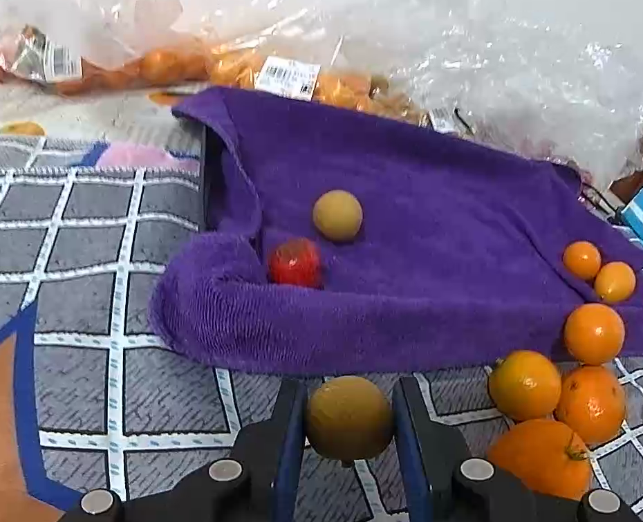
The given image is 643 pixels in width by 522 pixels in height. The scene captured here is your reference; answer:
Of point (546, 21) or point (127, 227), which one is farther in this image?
point (546, 21)

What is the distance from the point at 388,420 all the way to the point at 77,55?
0.336 meters

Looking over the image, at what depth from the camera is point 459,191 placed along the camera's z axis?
34.0 cm

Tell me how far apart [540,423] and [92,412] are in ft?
0.529

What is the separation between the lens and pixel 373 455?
10.3 centimetres

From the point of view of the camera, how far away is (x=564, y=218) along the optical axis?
0.344 metres

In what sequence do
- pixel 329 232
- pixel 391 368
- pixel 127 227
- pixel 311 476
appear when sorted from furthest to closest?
1. pixel 329 232
2. pixel 127 227
3. pixel 391 368
4. pixel 311 476

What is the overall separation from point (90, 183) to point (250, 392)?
0.154 metres

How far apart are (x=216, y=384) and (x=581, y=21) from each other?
640 mm

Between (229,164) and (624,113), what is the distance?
0.561m

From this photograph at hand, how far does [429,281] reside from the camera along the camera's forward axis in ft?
0.752

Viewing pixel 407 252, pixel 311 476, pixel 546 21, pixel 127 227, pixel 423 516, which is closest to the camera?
pixel 423 516

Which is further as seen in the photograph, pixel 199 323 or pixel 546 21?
pixel 546 21

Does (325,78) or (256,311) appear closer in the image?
(256,311)

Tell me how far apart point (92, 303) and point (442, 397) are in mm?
152

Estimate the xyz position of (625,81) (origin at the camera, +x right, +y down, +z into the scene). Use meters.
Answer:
(0.298, -0.185, 0.316)

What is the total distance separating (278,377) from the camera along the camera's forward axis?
0.159 m

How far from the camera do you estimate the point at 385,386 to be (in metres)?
0.166

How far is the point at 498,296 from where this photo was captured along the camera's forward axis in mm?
238

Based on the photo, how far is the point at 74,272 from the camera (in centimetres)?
16.3

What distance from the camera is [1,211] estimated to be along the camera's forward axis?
7.03 inches

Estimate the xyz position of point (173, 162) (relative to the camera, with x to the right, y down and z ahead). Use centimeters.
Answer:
(-9.4, -6.2, 25.3)

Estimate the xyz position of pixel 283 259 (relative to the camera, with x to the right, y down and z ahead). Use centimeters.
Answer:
(-1.6, -0.1, 18.0)
